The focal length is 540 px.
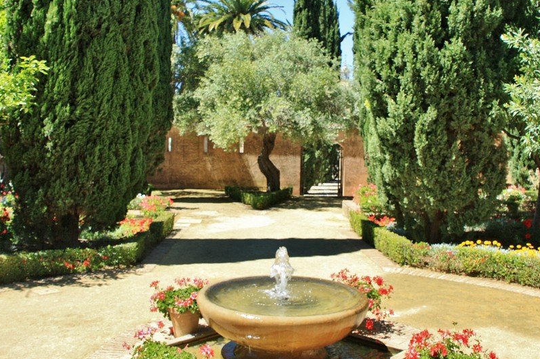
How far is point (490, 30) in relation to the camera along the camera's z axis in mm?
9473

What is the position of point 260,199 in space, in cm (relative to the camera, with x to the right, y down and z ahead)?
(-32, 69, 1865)

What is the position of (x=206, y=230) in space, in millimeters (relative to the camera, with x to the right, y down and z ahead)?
(-1637, 1306, 14135)

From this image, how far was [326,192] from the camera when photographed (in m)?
27.9

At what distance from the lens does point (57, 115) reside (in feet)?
29.6

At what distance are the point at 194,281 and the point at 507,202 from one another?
10897 millimetres

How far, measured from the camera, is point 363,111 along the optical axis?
48.2 feet

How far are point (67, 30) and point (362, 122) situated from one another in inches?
337

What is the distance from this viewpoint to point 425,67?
30.9ft

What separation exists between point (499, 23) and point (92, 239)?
871cm

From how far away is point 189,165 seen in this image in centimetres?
2559

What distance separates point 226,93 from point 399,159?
10354mm

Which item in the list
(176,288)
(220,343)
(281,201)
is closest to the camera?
(220,343)

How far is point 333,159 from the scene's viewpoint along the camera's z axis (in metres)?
32.0

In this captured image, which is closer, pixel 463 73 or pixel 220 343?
pixel 220 343

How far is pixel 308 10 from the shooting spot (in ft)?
82.1

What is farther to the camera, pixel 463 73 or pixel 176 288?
pixel 463 73

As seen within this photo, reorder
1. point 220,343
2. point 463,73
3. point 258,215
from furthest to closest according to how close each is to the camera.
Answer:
point 258,215
point 463,73
point 220,343

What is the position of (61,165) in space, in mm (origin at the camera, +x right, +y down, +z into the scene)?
(-3472, -228, 9159)

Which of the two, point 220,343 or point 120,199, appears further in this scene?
point 120,199

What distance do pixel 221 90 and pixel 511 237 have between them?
457 inches

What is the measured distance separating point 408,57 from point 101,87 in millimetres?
5355

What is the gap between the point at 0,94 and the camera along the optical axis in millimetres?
7872
